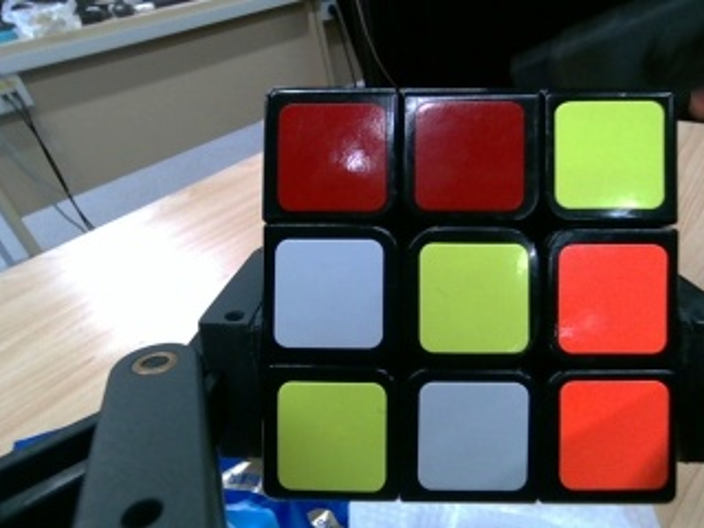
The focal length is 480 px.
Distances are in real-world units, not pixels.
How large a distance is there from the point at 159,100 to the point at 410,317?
169.6 cm

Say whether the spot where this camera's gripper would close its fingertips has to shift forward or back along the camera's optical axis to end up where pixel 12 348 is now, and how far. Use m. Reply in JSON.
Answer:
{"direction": "forward", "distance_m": 0.219}

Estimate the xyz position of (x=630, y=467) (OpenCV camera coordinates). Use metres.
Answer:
(0.041, 0.030, 0.066)

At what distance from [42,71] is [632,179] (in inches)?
63.82

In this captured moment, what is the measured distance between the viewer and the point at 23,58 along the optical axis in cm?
129.5

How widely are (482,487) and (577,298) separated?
3.2 cm

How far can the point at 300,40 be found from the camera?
71.33 inches

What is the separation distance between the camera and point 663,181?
0.217 ft

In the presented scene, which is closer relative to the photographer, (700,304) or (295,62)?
(700,304)

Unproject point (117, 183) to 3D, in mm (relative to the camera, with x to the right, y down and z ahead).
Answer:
(-730, -253, 1556)

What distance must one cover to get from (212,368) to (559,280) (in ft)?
0.178

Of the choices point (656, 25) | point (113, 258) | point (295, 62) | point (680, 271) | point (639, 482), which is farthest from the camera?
point (295, 62)

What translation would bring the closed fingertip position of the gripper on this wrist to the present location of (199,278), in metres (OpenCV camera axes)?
(-0.131, 0.004, 0.247)

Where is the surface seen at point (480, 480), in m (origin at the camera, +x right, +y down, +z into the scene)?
(0.019, 0.032, 0.070)

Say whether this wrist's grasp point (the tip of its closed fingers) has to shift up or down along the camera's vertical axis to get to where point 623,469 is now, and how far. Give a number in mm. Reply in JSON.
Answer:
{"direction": "down", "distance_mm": 24}

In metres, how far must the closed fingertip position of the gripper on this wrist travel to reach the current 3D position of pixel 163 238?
0.360

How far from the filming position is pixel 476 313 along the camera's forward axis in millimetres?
69

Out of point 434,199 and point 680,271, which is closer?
point 434,199

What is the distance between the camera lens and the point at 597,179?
67 mm

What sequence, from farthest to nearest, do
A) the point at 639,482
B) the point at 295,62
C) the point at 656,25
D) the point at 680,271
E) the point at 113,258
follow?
1. the point at 295,62
2. the point at 113,258
3. the point at 680,271
4. the point at 656,25
5. the point at 639,482

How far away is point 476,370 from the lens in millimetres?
69

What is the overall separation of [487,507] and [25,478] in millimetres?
160

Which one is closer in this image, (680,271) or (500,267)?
(500,267)

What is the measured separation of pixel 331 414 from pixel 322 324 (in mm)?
14

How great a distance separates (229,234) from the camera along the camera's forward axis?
40.5 centimetres

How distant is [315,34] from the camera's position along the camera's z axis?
1.832m

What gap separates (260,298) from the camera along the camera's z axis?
0.269 ft
